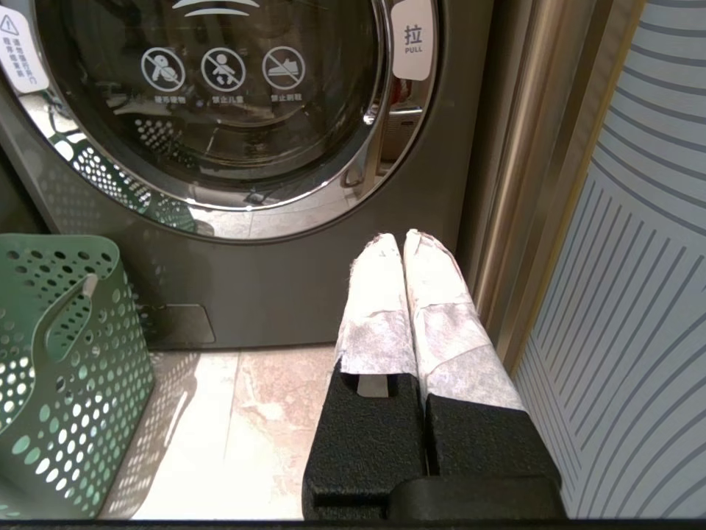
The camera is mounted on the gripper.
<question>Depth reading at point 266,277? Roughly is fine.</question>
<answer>~82 cm</answer>
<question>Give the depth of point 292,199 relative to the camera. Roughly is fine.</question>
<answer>~70 cm</answer>
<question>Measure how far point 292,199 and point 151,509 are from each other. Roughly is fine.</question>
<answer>~53 cm</answer>
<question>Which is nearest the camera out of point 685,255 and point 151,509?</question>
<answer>Point 685,255</answer>
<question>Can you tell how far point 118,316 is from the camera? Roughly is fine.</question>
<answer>~72 cm</answer>
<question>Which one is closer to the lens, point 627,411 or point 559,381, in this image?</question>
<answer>Point 627,411</answer>
